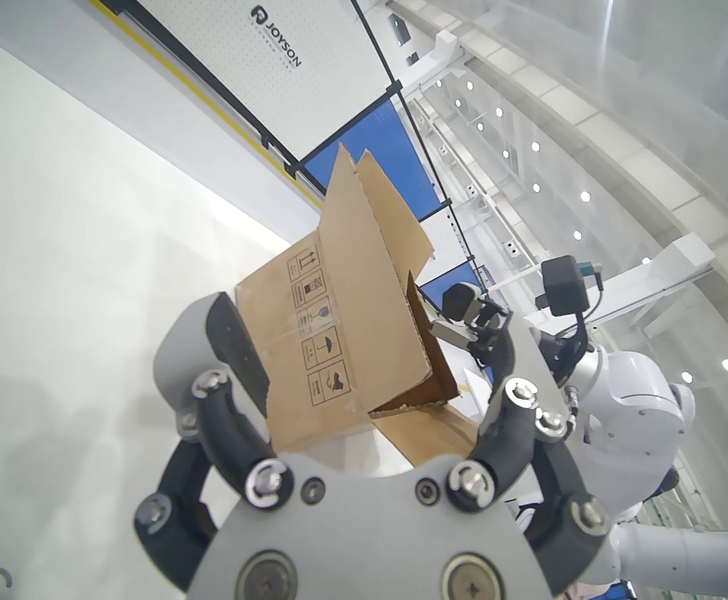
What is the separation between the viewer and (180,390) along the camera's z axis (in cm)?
8.1

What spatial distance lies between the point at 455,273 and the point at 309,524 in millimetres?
4597

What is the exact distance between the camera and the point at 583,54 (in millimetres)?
4022

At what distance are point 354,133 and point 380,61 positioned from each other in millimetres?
546

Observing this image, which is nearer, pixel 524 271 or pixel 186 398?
pixel 186 398

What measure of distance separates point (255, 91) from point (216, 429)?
253.5cm

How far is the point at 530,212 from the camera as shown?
6400 mm

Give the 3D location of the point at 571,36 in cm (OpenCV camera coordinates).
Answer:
(330.5, -439.1, 400.7)

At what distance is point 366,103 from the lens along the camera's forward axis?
2.148m

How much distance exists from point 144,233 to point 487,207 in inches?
296.02

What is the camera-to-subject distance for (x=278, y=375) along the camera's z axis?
10.11 inches

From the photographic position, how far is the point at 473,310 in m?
0.345

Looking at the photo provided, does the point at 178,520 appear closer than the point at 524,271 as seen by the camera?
Yes

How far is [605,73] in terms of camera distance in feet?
12.745

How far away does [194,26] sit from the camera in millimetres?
1509

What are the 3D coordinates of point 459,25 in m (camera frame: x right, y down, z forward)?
(1.969, -6.198, 5.696)

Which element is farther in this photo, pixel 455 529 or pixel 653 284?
pixel 653 284

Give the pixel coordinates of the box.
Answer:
(352, 256)
